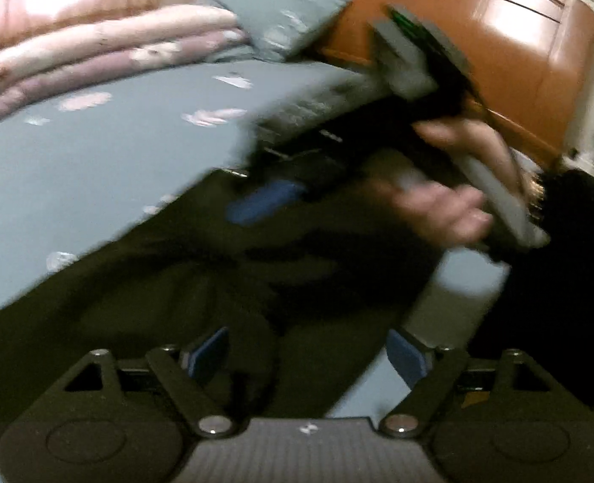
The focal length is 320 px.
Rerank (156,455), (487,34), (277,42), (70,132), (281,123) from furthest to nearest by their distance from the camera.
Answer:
(277,42)
(487,34)
(70,132)
(281,123)
(156,455)

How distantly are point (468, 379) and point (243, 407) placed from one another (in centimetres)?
15.6

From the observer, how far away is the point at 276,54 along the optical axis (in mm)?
990

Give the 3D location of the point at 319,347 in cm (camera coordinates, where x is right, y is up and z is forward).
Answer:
(1.7, -8.1, 23.2)

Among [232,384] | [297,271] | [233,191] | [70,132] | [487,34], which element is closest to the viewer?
[232,384]

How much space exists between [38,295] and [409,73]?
0.337 m

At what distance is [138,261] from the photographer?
0.265 metres

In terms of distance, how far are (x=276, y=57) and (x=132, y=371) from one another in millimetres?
1153

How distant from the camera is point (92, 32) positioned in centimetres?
64.6

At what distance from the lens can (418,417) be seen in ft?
0.198

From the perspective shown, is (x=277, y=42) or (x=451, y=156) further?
(x=277, y=42)

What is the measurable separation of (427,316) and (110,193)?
390 millimetres

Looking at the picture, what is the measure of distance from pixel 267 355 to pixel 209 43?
3.608ft

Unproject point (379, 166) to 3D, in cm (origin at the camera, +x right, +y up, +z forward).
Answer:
(5.3, 5.0, 19.7)

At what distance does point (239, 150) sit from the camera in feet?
1.524

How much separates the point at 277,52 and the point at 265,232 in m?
0.945

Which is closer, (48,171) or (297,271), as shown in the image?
(297,271)

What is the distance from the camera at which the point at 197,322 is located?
0.760ft

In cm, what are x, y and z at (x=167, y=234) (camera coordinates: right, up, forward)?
(-12.9, 0.8, 29.6)

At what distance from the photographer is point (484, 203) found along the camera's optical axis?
7.00 inches

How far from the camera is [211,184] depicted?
362 millimetres

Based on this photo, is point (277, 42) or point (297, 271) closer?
point (297, 271)

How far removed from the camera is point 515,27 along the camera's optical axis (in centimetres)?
62.3
